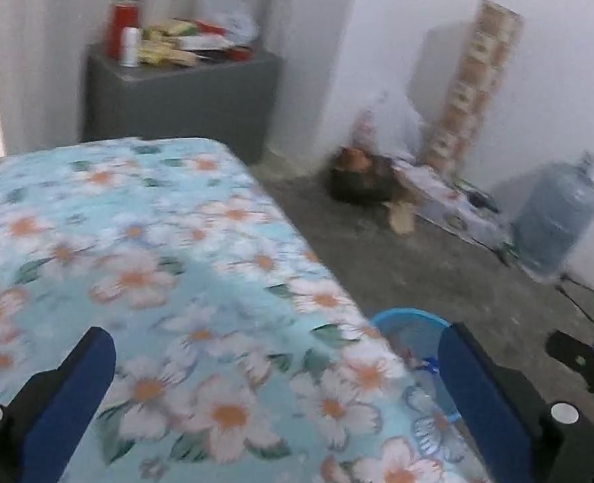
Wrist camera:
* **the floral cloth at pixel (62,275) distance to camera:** 0.32m
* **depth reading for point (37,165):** 0.41m
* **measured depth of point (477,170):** 1.58m
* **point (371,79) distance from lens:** 1.42m
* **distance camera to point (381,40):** 1.32m
